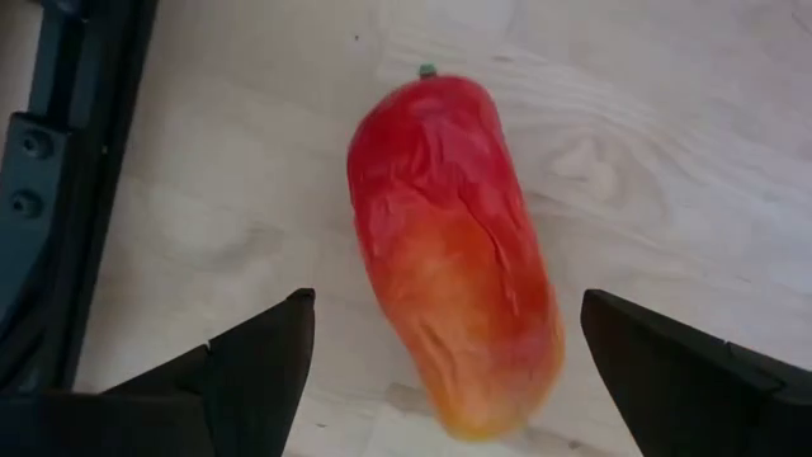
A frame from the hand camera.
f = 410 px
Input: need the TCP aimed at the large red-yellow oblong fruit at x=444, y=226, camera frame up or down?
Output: up
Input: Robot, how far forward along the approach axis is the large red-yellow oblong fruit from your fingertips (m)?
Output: about 0.014m
